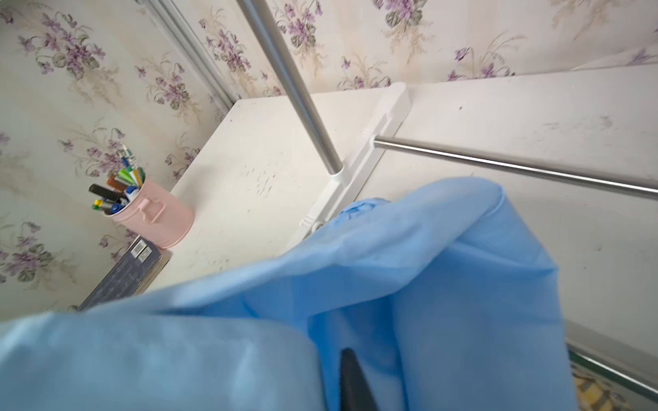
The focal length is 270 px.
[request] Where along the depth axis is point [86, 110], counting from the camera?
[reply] 54.5 centimetres.
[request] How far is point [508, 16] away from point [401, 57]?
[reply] 16.9 centimetres.
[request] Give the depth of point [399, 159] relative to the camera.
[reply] 42.3 centimetres.
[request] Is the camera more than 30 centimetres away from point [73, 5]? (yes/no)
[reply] Yes.
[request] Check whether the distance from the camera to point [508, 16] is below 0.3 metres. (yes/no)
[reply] No.
